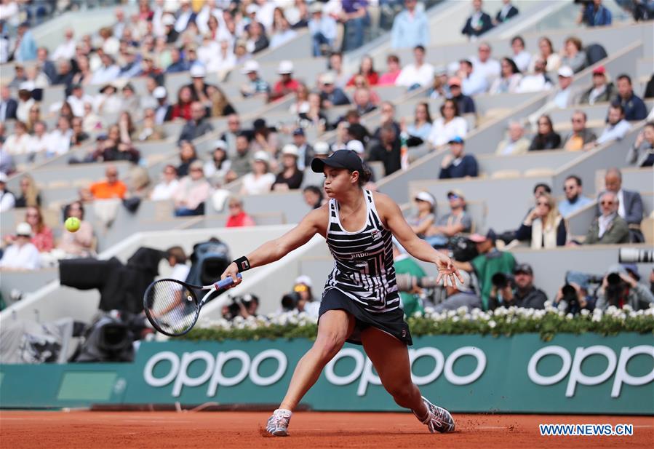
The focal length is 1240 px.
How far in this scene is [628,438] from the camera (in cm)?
864

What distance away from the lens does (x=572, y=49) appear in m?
20.5

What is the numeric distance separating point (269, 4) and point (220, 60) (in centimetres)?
220

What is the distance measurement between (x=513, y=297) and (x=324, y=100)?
897 centimetres

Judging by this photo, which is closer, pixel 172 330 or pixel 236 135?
pixel 172 330

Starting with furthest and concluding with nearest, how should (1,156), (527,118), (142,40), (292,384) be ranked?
1. (142,40)
2. (1,156)
3. (527,118)
4. (292,384)

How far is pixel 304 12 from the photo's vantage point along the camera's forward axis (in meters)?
26.8

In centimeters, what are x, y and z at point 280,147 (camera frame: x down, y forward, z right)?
(-132, 2128, -80)

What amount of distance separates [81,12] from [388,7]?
10.7m

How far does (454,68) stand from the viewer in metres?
22.2

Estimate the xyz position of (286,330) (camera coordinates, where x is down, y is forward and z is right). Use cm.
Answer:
(119, 1402, -45)

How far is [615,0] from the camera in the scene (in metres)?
23.0

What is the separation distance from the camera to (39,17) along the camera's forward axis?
34281 mm

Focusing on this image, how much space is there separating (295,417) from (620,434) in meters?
4.24

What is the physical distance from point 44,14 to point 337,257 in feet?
91.0

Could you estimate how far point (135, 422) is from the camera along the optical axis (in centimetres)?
1161

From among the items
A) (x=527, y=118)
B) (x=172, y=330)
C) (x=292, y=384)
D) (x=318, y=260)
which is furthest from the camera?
(x=527, y=118)

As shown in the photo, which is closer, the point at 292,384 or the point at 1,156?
the point at 292,384

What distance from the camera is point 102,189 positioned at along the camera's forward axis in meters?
21.5

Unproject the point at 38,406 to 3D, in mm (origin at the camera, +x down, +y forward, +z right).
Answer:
(2244, 15312, -3555)

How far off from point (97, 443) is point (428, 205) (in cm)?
898

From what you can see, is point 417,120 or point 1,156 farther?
point 1,156

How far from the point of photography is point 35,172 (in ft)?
78.5
